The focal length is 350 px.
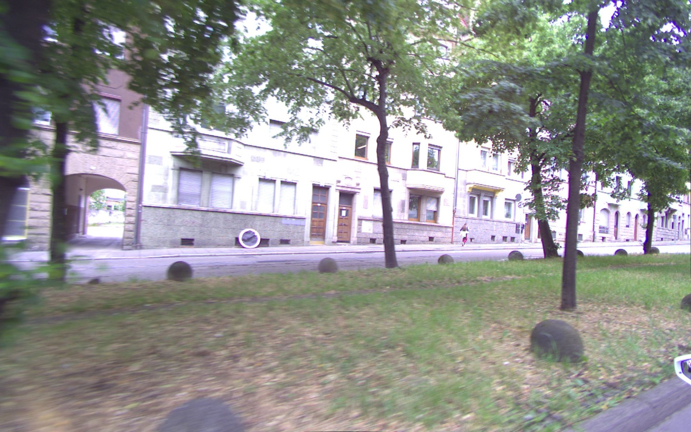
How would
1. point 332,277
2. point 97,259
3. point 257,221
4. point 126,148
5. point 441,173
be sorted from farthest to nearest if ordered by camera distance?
point 441,173 > point 257,221 > point 126,148 > point 97,259 > point 332,277

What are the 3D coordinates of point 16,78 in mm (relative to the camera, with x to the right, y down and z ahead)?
(-1927, -782, 2059)

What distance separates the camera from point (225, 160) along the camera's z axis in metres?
17.0

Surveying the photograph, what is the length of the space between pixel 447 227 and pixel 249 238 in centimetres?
1378

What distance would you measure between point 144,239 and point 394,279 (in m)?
12.9

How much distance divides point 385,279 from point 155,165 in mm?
13008

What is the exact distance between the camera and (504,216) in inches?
1118

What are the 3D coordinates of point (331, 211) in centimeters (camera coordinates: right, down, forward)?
(-94, -40, 2012)

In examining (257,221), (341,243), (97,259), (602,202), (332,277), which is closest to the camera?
(332,277)

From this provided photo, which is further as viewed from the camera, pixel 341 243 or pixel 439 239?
pixel 439 239

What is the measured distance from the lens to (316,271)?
8.10 m

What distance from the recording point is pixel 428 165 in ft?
75.9

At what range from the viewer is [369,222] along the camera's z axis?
2139 centimetres

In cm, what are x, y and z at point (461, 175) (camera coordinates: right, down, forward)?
(809, -297, 2535)

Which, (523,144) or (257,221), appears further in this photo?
(257,221)

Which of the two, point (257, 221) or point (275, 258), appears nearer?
point (275, 258)

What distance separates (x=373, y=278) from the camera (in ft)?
23.7

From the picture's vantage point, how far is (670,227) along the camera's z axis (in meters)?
40.1

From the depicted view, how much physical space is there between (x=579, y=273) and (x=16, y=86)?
392 inches

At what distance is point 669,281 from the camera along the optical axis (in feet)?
26.0

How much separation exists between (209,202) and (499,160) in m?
20.6

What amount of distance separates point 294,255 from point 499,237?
19.5 m

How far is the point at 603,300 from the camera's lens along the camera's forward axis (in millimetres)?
5952
